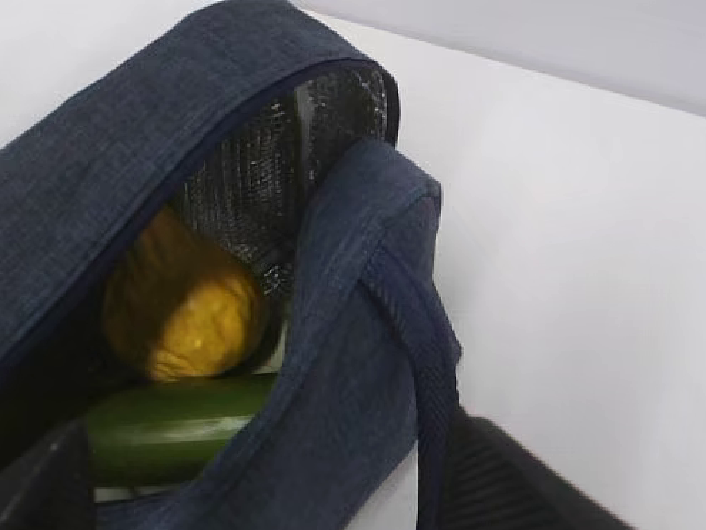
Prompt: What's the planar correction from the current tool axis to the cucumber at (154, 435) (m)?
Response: Left: 0.040 m; down: 0.073 m.

